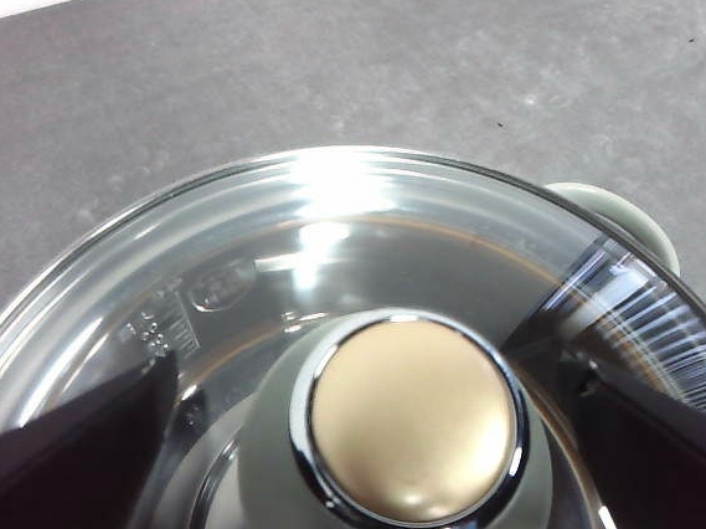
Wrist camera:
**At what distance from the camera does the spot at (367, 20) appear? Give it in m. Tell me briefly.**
From the viewpoint of this photo, the spot at (367, 20) is 0.48 m away.

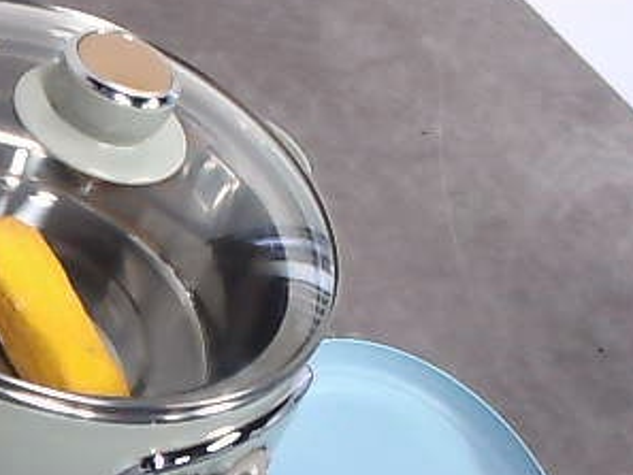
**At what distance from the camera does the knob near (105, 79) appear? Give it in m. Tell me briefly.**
From the viewpoint of this photo, the knob near (105, 79) is 0.35 m away.

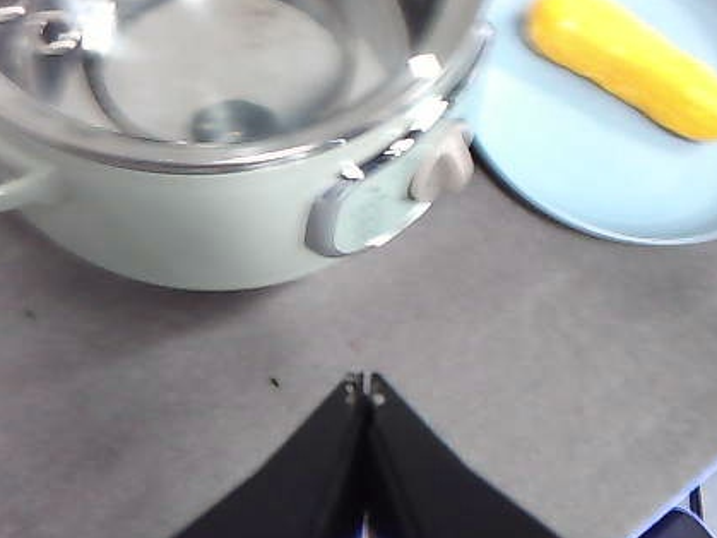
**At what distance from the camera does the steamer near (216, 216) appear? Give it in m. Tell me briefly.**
From the viewpoint of this photo, the steamer near (216, 216) is 0.29 m away.

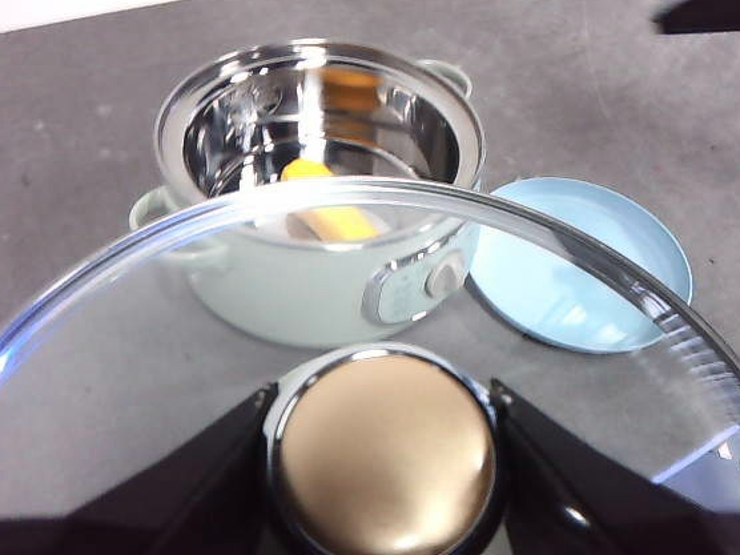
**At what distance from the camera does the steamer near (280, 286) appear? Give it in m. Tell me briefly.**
From the viewpoint of this photo, the steamer near (280, 286) is 0.40 m away.

